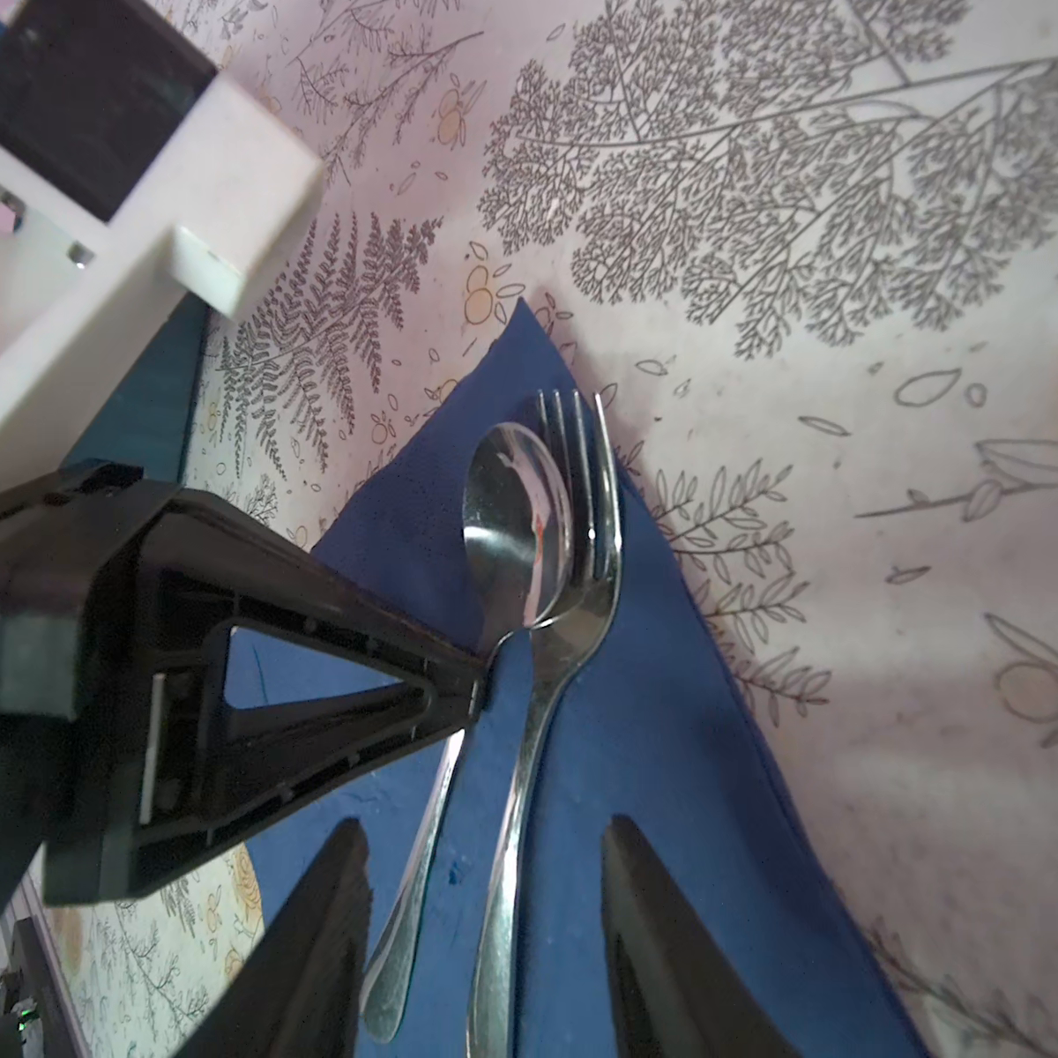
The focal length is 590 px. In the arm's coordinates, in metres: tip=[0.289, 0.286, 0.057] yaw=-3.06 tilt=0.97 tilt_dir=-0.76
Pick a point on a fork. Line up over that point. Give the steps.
Fork: at (596, 512)
Going straight down, the gripper lands at: (608, 805)
Error right in the picture: about 0.003 m
Error up in the picture: about 0.056 m
Picture right, in the arm's axes = (cos(yaw), sin(yaw)) = (cos(-3.06), sin(-3.06)) = (-0.997, -0.082)
Picture up, in the arm's axes = (-sin(yaw), cos(yaw)) = (0.082, -0.997)
Move = error right * picture right + error up * picture up = 0.003 * (-0.997, -0.082) + 0.056 * (0.082, -0.997) = (0.002, -0.056) m
New position = tip + move = (0.289, 0.286) + (0.002, -0.056) = (0.291, 0.230) m
Distance to move = sqrt(0.002^2 + (-0.056)^2) = 0.056 m
Already lined up (within 0.02 m)? 0.056 >= 0.02, so no
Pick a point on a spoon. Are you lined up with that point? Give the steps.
Spoon: at (518, 523)
Going straight down, the gripper lands at: (608, 805)
Error right in the picture: about -0.015 m
Error up in the picture: about 0.056 m
Picture right, in the arm's axes = (cos(yaw), sin(yaw)) = (cos(-3.06), sin(-3.06)) = (-0.997, -0.082)
Picture up, in the arm's axes = (-sin(yaw), cos(yaw)) = (0.082, -0.997)
Move = error right * picture right + error up * picture up = -0.015 * (-0.997, -0.082) + 0.056 * (0.082, -0.997) = (0.020, -0.055) m
New position = tip + move = (0.289, 0.286) + (0.020, -0.055) = (0.309, 0.231) m
Distance to move = sqrt(0.020^2 + (-0.055)^2) = 0.059 m
Lined up (within 0.02 m)? 0.059 >= 0.02, so no
